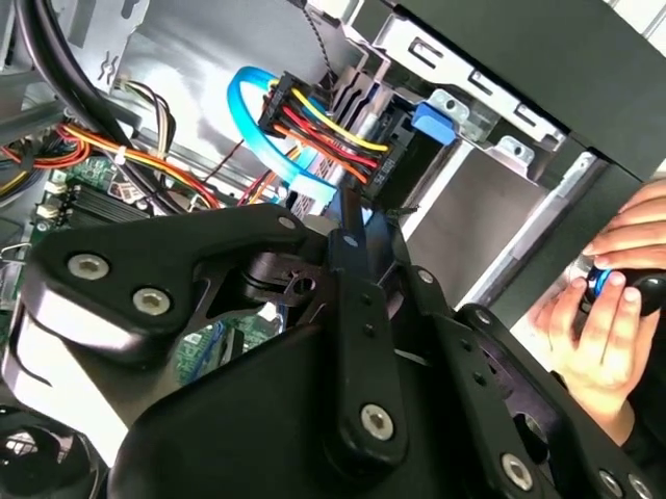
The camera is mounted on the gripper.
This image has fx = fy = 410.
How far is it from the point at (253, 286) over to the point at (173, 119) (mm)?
178
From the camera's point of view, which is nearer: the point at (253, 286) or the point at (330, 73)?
point at (253, 286)
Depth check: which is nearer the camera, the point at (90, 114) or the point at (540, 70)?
point at (540, 70)
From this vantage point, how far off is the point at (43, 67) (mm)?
168
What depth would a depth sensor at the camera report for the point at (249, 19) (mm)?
273
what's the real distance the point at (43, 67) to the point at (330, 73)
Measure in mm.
177
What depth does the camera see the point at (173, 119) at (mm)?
247
